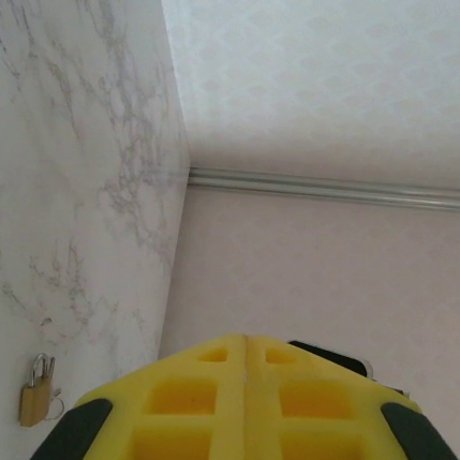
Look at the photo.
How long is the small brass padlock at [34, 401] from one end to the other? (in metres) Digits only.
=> 0.043
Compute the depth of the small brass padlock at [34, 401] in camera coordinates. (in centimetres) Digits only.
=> 26.6
